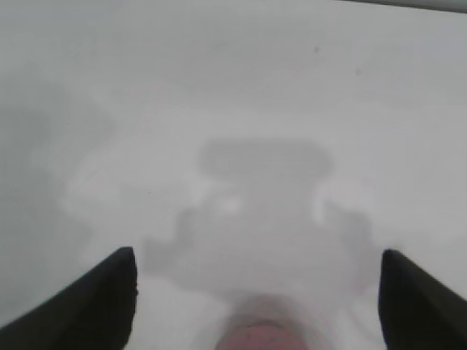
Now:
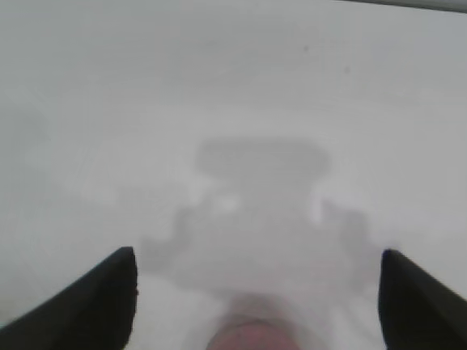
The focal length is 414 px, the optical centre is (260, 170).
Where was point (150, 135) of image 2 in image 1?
[157, 137]
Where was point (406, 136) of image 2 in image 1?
[412, 137]
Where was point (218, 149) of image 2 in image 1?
[225, 151]
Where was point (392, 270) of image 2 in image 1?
on the gripper
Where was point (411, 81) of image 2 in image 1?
[416, 83]
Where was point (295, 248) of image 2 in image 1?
[301, 249]
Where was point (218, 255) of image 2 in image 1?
[225, 256]
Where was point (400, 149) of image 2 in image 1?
[405, 150]
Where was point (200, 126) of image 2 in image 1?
[207, 128]
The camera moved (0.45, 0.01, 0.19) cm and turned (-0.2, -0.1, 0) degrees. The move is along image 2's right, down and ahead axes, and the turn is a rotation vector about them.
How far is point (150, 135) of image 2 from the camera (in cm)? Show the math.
Same point in image 1: (157, 137)
Lens distortion: small
With the camera's turn undone = (157, 137) rotated by (0.2, 0.1, 0) degrees = (158, 136)
Shift in x = 158 - 150 = 8 px, too small to triangulate
Estimated depth: about 27.3 cm
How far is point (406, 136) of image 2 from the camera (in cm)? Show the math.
Same point in image 1: (412, 137)
Lens distortion: small
With the camera's turn undone = (412, 137) rotated by (0.2, 0.1, 0) degrees = (413, 136)
Shift in x = 413 - 406 = 7 px, too small to triangulate
Estimated depth: about 25.3 cm
